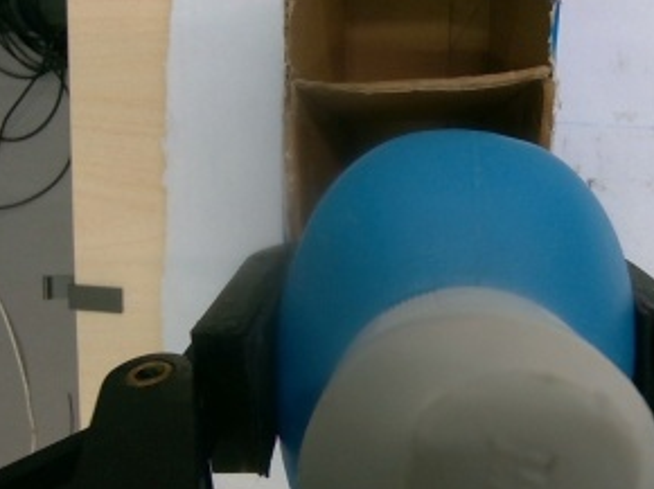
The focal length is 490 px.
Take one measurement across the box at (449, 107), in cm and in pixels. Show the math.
Real span ~ 9.8 cm
Edges: (285, 107), (551, 107)
Apparent span = 551 - 285 = 266 px
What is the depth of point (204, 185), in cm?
36.6
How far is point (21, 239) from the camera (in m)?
1.089
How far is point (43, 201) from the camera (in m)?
1.073
